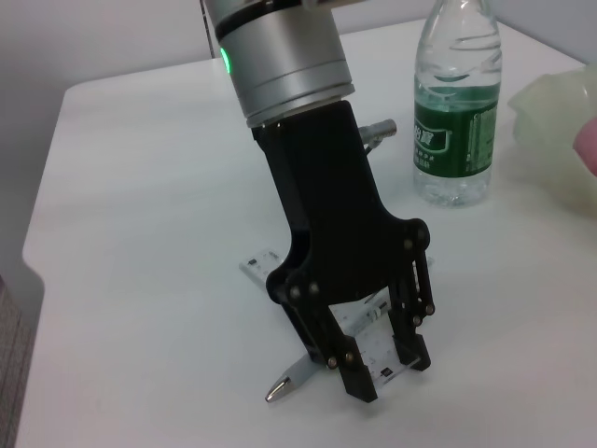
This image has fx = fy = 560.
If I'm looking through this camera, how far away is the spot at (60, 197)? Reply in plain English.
525 millimeters, roughly.

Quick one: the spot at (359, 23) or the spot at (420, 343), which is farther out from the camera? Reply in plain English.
The more distant is the spot at (359, 23).

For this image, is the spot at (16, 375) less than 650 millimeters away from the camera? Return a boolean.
false

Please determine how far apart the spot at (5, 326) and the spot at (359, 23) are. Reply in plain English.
About 1206 millimeters, straight-line.

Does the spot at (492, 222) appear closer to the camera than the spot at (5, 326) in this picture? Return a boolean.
true

